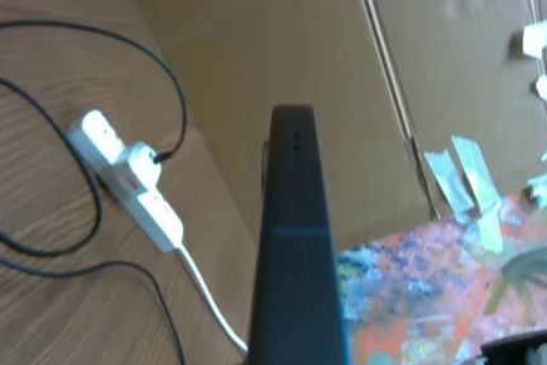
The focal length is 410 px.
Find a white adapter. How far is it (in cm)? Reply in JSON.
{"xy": [124, 167], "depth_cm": 48.1}
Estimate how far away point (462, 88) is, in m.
0.884
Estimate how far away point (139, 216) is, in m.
0.531
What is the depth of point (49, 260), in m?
0.373
